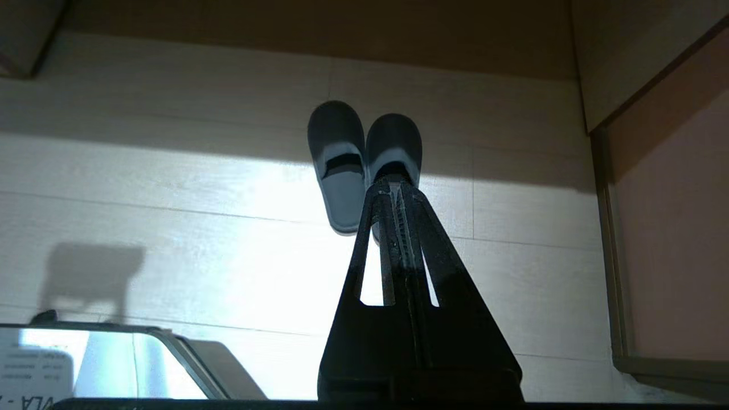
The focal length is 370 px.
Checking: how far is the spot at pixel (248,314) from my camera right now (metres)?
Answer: approx. 0.627 m
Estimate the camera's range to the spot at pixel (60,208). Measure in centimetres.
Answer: approx. 67.4 cm
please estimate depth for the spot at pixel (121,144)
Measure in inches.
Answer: approx. 28.4 in
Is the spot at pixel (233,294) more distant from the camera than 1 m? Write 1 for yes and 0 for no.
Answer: 0
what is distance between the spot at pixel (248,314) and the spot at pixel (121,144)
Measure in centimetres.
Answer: approx. 42.6 cm
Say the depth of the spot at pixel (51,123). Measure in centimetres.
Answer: approx. 73.0 cm
